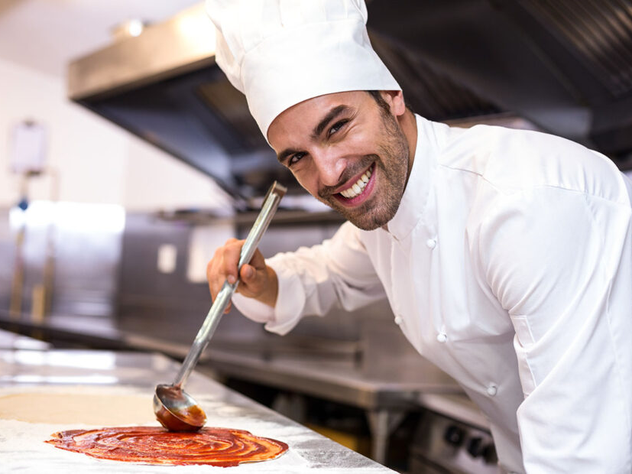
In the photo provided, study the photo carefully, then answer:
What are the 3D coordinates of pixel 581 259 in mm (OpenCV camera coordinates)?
(352, 30, 949)

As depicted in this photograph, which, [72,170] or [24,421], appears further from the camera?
[72,170]

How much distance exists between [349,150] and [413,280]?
0.92 ft

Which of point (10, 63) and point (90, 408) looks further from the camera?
point (10, 63)

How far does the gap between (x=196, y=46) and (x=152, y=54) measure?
32 centimetres

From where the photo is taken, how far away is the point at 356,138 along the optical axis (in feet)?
3.70

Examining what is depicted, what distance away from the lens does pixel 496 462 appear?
1.69 m

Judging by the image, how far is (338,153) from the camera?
3.69 ft

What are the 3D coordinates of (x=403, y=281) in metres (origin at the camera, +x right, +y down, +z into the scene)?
(0.17, 0.08, 1.34)

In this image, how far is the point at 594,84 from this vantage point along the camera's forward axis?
189cm

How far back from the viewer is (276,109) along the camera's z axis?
1.15 m

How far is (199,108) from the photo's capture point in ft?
10.3

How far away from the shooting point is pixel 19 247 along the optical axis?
4616 millimetres

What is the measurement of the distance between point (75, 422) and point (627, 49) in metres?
1.50

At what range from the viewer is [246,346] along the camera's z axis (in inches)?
119

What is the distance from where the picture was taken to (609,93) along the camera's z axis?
189 cm

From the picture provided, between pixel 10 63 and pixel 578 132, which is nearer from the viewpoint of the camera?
pixel 578 132

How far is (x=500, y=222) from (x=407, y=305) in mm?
374

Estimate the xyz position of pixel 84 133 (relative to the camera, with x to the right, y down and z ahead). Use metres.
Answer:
(-1.60, -0.72, 4.89)

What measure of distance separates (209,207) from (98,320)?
45.1 inches

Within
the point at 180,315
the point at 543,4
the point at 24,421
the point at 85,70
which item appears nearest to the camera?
the point at 24,421

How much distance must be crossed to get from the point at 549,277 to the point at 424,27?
3.24 feet

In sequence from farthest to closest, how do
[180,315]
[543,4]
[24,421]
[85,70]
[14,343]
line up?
[180,315], [85,70], [14,343], [543,4], [24,421]
